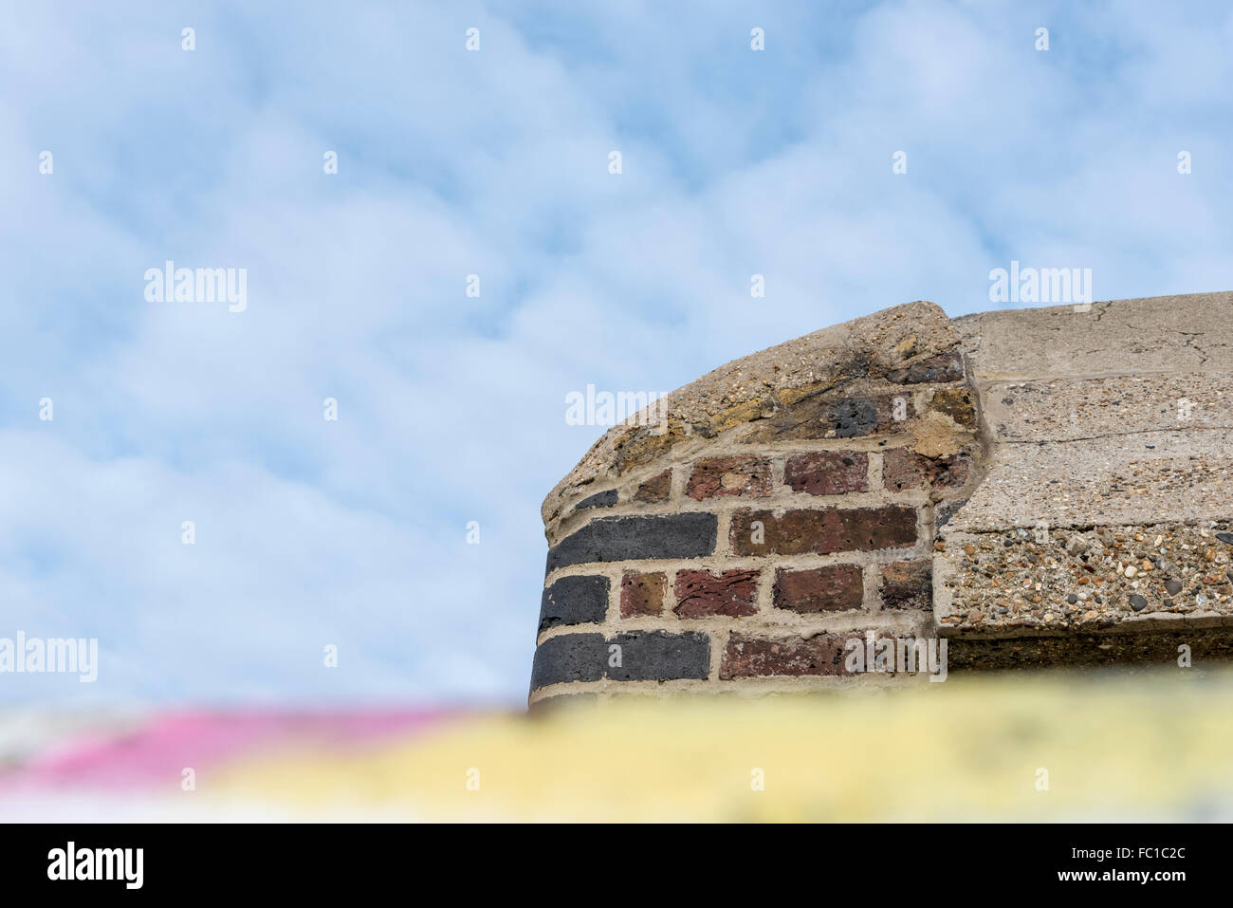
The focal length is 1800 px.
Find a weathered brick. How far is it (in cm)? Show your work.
Position in the image: (824, 529)
Endpoints: (730, 534), (915, 527)
Apparent size = sqrt((915 - 730)**2 + (534 - 527)**2) = 185 px
Actual size ~ 21.5 cm
Depth = focal length * actual size / apparent size = 1800 * 21.5 / 185 = 209.2 cm
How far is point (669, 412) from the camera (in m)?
2.240
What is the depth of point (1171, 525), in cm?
193.0
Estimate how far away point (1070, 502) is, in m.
1.987
